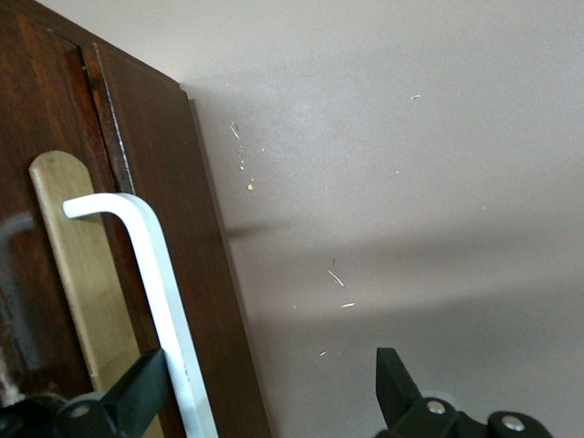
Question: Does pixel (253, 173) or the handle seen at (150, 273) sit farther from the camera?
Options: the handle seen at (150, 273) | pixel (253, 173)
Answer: pixel (253, 173)

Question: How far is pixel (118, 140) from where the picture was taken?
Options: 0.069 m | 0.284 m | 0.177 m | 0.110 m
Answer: 0.177 m

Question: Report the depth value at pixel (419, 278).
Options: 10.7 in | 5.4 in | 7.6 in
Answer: 10.7 in

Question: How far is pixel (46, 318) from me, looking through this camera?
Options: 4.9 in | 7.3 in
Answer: 4.9 in

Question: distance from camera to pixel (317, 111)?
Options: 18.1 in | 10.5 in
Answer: 10.5 in

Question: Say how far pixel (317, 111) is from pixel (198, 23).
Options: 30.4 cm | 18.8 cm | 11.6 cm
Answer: 11.6 cm

